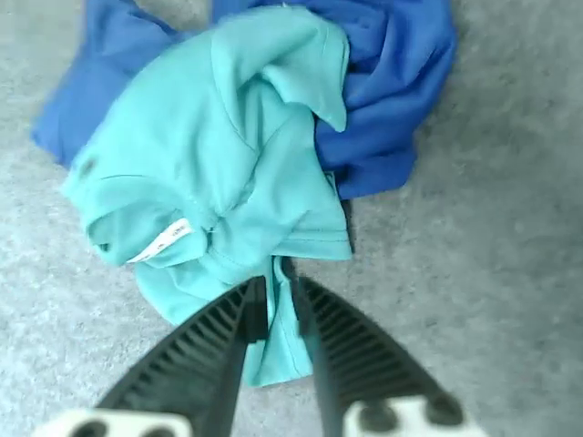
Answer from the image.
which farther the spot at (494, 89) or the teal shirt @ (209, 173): spot at (494, 89)
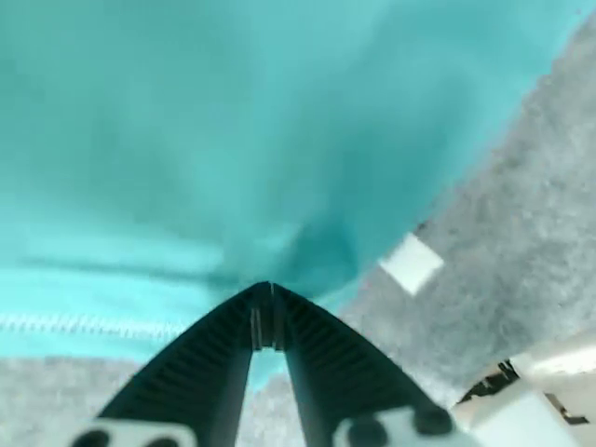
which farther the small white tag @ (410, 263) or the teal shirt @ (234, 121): small white tag
